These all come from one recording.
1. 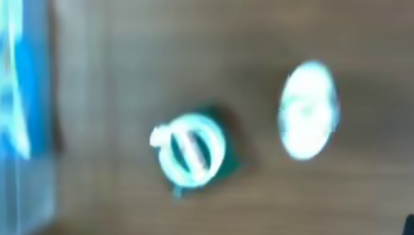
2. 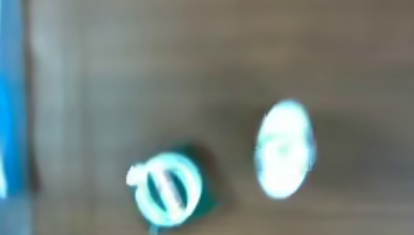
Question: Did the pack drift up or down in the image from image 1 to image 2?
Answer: Down.

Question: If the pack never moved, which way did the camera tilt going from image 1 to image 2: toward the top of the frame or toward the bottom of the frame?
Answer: Toward the top of the frame.

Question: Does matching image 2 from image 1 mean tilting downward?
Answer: No.

